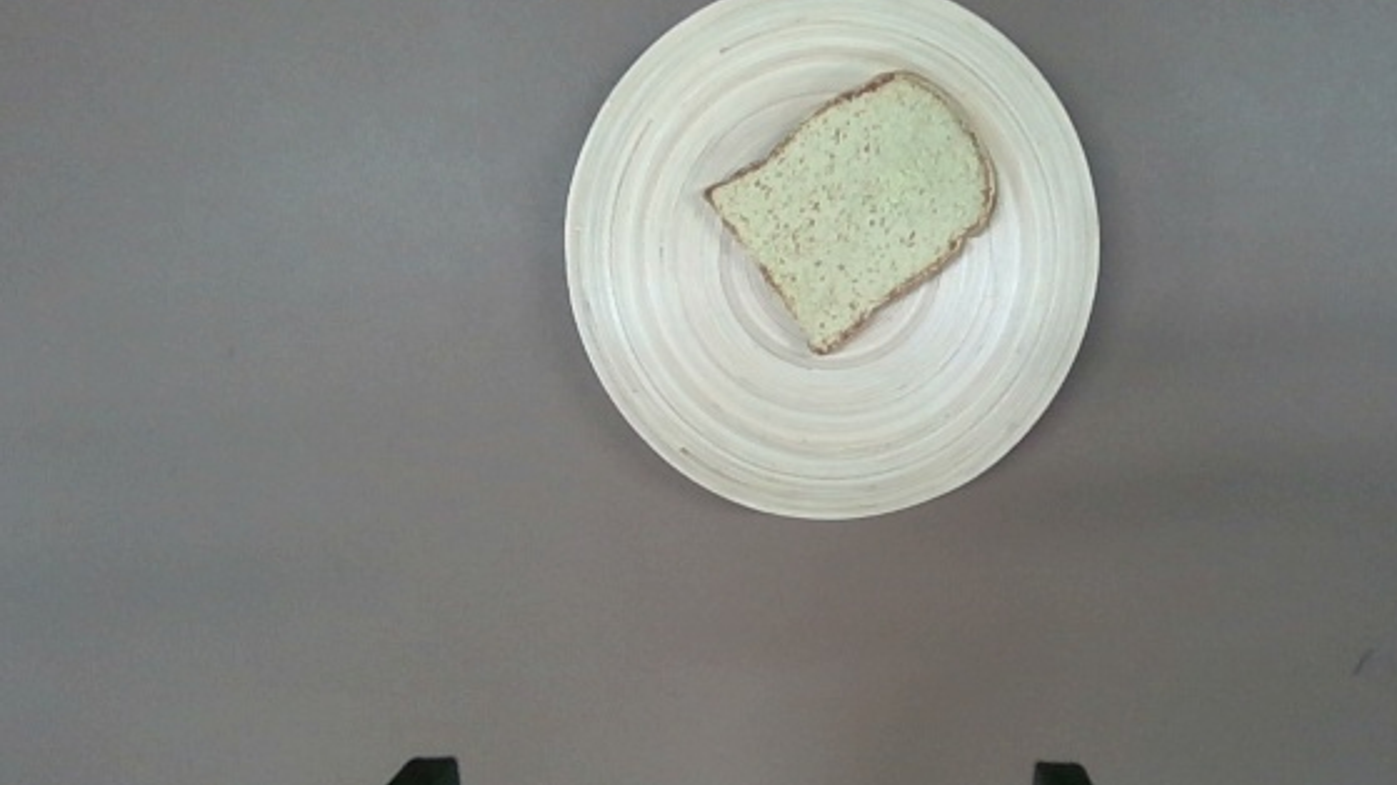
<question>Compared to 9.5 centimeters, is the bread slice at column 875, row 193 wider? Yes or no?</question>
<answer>Yes.</answer>
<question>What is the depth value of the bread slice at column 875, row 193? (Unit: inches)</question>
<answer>21</answer>
